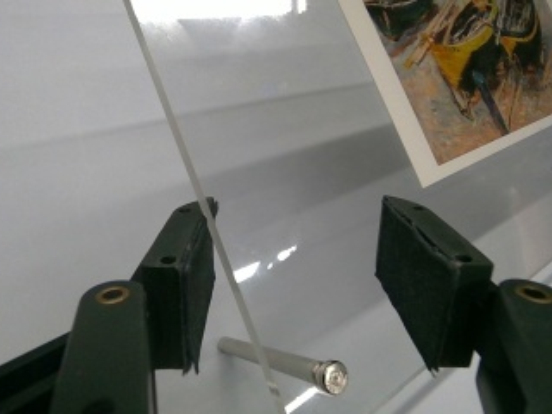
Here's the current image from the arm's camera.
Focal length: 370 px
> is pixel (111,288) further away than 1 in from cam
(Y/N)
Y
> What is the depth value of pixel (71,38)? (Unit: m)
0.274 m
